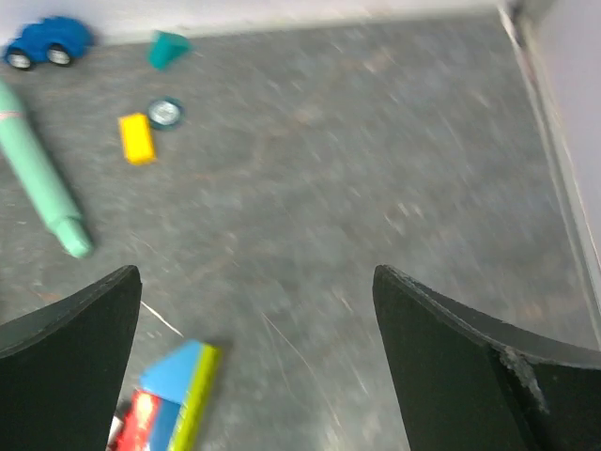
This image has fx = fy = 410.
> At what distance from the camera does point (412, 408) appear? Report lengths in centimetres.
11.5 cm
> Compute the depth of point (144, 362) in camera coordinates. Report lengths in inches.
13.5 in
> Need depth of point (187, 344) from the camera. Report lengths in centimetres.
31.9 cm
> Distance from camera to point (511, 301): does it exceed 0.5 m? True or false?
false
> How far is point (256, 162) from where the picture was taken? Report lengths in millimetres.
404 mm
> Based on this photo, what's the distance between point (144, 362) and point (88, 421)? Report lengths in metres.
0.268 m
